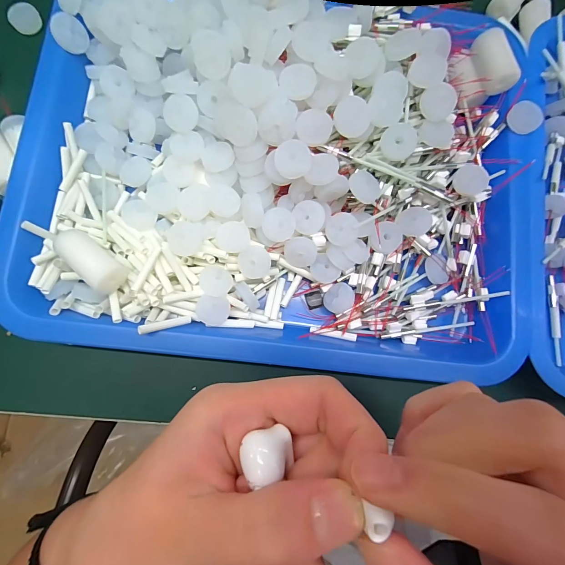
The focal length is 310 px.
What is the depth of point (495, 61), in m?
0.207
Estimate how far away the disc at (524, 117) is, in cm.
21.1
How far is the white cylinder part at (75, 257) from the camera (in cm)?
18.1
